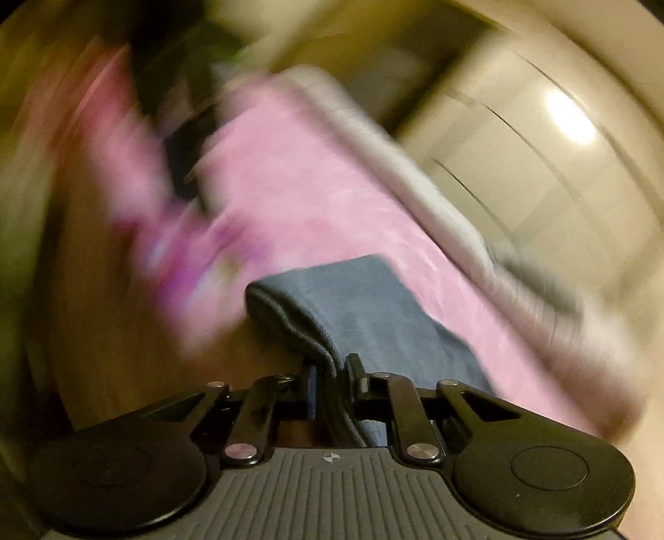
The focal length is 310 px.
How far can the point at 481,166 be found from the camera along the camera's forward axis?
1.996 m

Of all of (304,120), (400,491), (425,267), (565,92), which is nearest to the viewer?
(400,491)

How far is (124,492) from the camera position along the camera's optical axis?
3.8 centimetres

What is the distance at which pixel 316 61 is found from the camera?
1915mm

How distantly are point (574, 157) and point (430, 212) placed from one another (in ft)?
6.133

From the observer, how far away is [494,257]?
0.869 m

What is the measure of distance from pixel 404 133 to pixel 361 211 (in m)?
2.037

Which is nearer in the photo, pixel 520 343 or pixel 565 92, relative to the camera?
pixel 520 343

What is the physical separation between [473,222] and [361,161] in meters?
1.495

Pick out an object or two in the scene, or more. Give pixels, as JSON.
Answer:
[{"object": "grey-blue cloth", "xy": [365, 307]}]

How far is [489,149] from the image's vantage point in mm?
1940

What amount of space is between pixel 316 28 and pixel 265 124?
179.8 cm

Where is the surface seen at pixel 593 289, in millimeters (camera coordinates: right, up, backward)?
(1990, 1, -1756)

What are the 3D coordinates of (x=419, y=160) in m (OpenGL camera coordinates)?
(0.670, 0.988, -2.190)

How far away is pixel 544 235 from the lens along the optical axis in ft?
6.173

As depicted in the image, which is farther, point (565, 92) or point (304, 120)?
point (565, 92)

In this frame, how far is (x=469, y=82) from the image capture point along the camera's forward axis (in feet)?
6.158

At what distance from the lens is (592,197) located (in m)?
1.647
